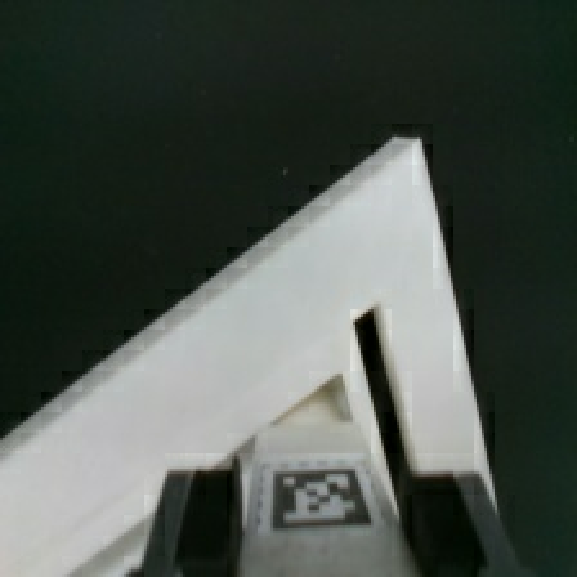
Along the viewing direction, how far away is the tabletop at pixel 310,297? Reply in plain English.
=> The range from the camera to the tabletop at pixel 310,297 is 11.9cm.
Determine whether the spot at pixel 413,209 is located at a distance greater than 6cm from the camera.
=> Yes.
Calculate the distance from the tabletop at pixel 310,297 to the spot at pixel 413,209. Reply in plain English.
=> The 3D distance between the tabletop at pixel 310,297 and the spot at pixel 413,209 comes to 3.3cm.
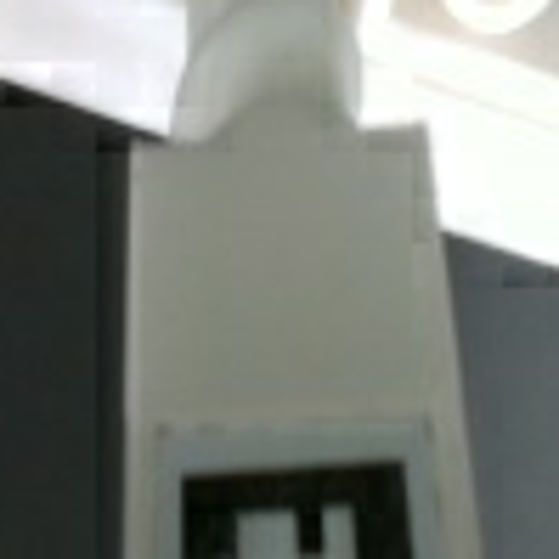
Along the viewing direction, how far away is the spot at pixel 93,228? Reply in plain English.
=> The range from the camera to the spot at pixel 93,228 is 24.6cm.
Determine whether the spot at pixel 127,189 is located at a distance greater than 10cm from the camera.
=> Yes.
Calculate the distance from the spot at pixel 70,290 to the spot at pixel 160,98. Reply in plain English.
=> The 3D distance between the spot at pixel 70,290 and the spot at pixel 160,98 comes to 6.9cm.
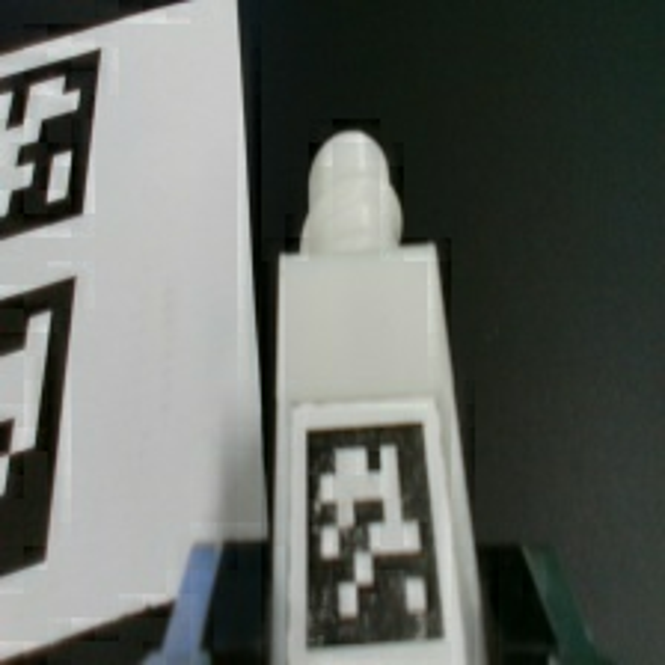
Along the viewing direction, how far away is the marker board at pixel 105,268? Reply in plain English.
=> The range from the camera to the marker board at pixel 105,268 is 13.6cm.
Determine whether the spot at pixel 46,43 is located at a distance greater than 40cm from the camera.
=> No.
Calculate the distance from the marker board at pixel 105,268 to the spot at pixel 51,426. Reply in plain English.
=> The 3D distance between the marker board at pixel 105,268 and the spot at pixel 51,426 comes to 3.0cm.
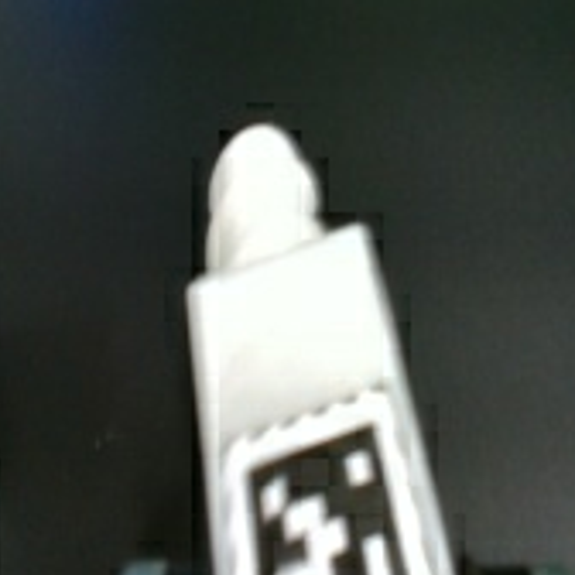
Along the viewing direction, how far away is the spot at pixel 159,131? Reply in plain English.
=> The range from the camera to the spot at pixel 159,131 is 15.0cm.
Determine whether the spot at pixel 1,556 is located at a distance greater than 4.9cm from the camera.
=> Yes.
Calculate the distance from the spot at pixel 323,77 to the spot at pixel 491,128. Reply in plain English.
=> The 3D distance between the spot at pixel 323,77 and the spot at pixel 491,128 comes to 4.7cm.
